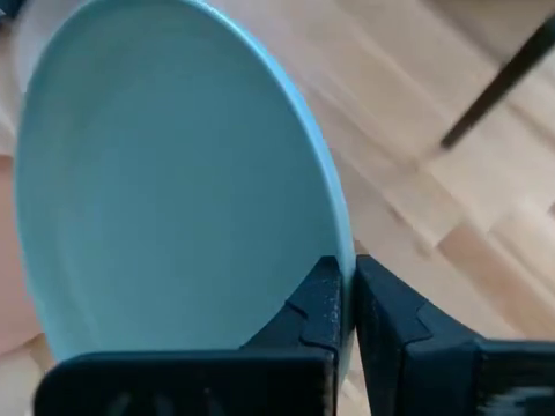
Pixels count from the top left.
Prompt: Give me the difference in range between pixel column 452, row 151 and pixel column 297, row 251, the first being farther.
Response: about 200 millimetres

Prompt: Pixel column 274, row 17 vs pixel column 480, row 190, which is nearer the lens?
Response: pixel column 480, row 190

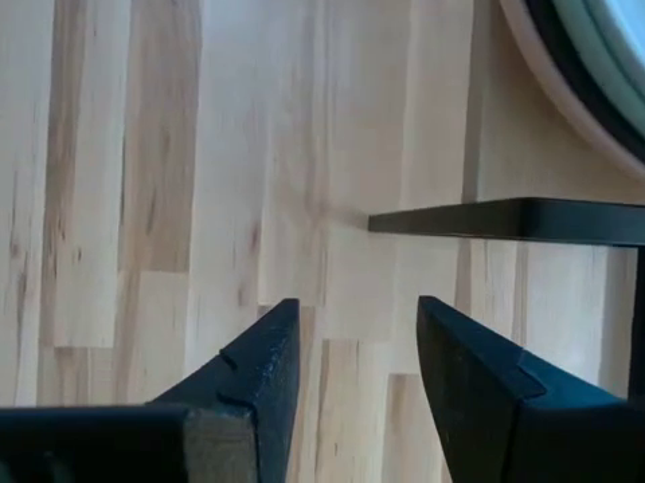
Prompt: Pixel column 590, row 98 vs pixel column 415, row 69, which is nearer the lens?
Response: pixel column 590, row 98

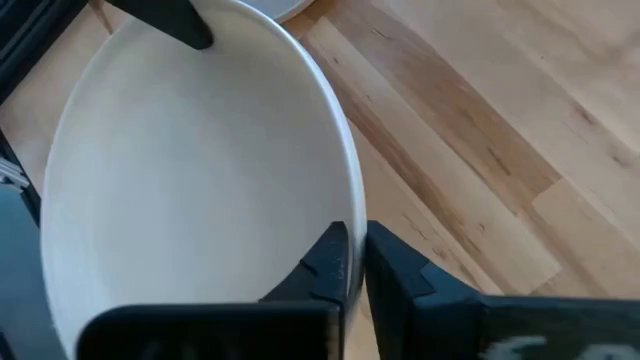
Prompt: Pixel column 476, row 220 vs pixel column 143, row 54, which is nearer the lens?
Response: pixel column 143, row 54

